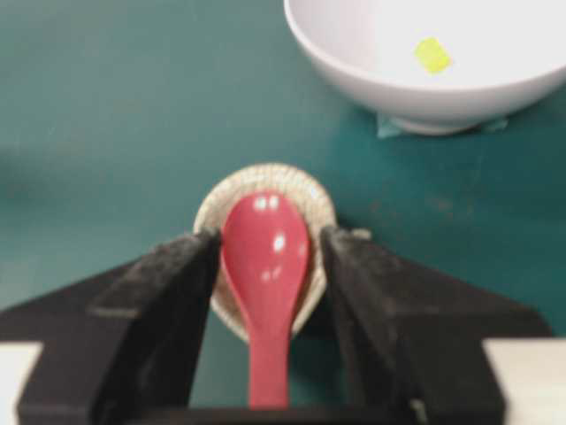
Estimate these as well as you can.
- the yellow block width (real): 13 mm
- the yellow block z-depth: 304 mm
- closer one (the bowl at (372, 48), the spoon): The spoon
